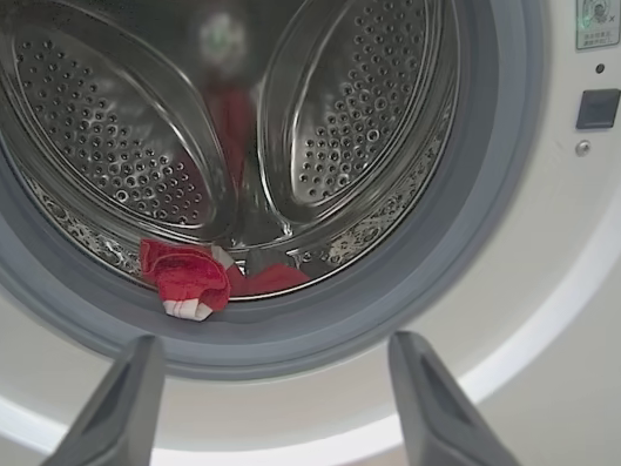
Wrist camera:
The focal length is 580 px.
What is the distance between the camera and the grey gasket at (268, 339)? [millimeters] 385mm
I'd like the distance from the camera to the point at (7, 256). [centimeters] 32.9cm
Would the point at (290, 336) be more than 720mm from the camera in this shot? no
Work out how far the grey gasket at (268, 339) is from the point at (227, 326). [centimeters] 2.9cm
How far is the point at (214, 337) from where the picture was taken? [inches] 15.0in
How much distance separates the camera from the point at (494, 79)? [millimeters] 322mm
